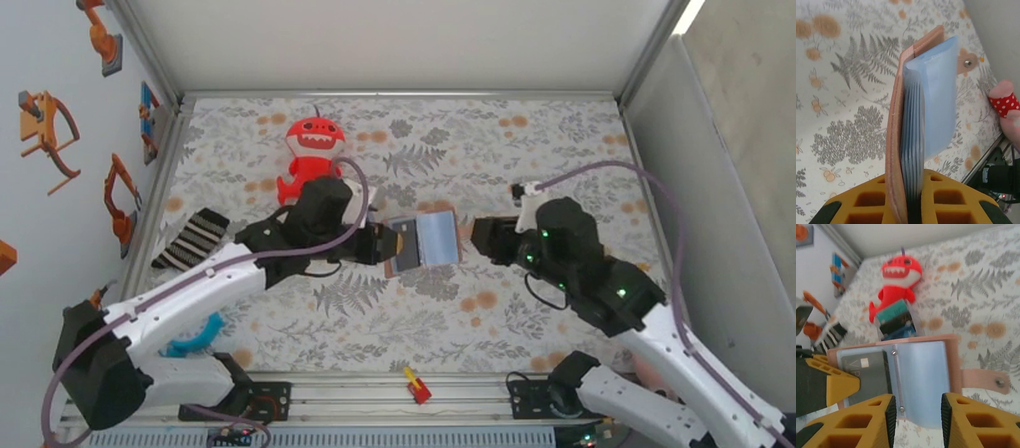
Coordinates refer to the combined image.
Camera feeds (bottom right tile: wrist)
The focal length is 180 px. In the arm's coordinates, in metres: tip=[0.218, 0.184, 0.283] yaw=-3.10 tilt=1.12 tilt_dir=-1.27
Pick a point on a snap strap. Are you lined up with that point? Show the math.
Snap strap: at (985, 380)
Spot straight below the gripper: (999, 439)
Gap right in the image ≈ 0.020 m (as if seen from straight overhead; perspective puts the point's pixel left of the landing spot)
Gap up in the image ≈ 0.043 m
Image right, in the arm's axes = (cos(yaw), sin(yaw)) = (cos(-3.10), sin(-3.10)) = (-0.999, -0.042)
Image up, in the arm's axes = (-sin(yaw), cos(yaw)) = (0.042, -0.999)
Move = gap right × image right + gap up × image up = 0.020 × (-0.999, -0.042) + 0.043 × (0.042, -0.999) = (-0.018, -0.044) m
New position = tip + move = (0.218, 0.184) + (-0.018, -0.044) = (0.200, 0.140) m
Length of the move = √((-0.018)² + (-0.044)²) = 0.048 m
Lined up (within 0.02 m)? 0.048 ≥ 0.02, so no
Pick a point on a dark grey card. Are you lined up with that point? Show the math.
Dark grey card: at (866, 373)
Spot straight below the gripper: (999, 439)
Gap right in the image ≈ -0.108 m
Gap up in the image ≈ 0.062 m
Image right, in the arm's axes = (cos(yaw), sin(yaw)) = (cos(-3.10), sin(-3.10)) = (-0.999, -0.042)
Image up, in the arm's axes = (-sin(yaw), cos(yaw)) = (0.042, -0.999)
Move = gap right × image right + gap up × image up = -0.108 × (-0.999, -0.042) + 0.062 × (0.042, -0.999) = (0.110, -0.057) m
New position = tip + move = (0.218, 0.184) + (0.110, -0.057) = (0.328, 0.127) m
Length of the move = √(0.110² + (-0.057)²) = 0.124 m
Lined up (within 0.02 m)? 0.124 ≥ 0.02, so no
